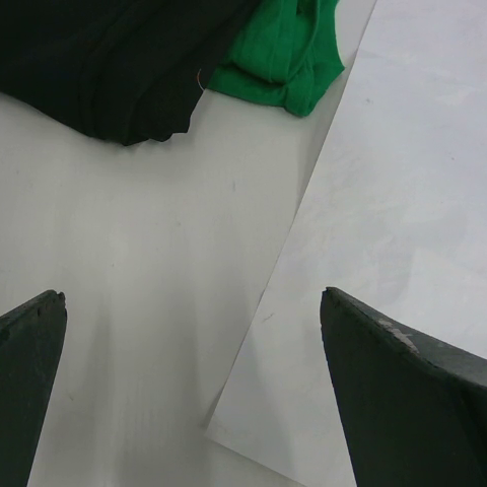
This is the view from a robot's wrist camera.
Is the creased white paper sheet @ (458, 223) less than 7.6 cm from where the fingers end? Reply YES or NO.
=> NO
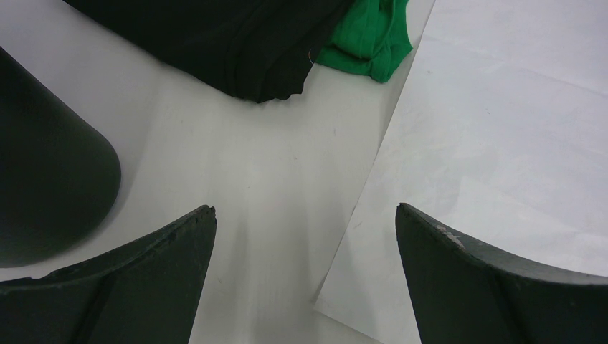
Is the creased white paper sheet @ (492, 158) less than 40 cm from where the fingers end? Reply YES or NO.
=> YES
